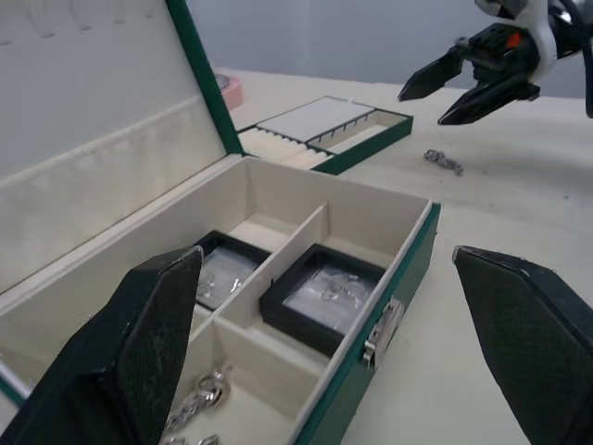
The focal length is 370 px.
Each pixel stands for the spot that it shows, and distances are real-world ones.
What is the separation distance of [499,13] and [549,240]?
0.641ft

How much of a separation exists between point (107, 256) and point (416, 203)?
206 millimetres

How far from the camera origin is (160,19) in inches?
10.82

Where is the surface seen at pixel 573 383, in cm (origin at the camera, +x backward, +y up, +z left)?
(-6.0, -2.7, -4.6)

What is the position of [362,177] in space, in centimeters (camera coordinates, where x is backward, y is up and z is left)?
(-41.2, 5.0, -7.4)

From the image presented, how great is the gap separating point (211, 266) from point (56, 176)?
0.397 ft

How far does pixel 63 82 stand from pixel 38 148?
1.81 inches

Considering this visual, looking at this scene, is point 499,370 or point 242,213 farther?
point 242,213

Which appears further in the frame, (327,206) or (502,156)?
(502,156)

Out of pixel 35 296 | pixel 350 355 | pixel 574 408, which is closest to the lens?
pixel 574 408

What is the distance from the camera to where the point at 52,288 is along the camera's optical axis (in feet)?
0.673

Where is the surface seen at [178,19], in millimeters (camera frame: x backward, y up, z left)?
(-271, 152, 89)

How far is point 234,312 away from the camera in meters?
0.222

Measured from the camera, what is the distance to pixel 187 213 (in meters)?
0.279

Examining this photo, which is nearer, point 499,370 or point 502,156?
point 499,370

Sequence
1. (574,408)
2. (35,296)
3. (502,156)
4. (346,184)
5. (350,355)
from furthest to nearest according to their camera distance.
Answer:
1. (502,156)
2. (346,184)
3. (35,296)
4. (350,355)
5. (574,408)

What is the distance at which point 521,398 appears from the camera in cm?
7.4

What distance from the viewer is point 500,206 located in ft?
1.123

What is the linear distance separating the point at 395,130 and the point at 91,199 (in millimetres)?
362

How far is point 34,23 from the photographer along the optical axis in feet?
0.698

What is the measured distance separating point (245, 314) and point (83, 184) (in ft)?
0.445

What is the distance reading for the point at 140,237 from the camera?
24.7 centimetres

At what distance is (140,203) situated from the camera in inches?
10.64
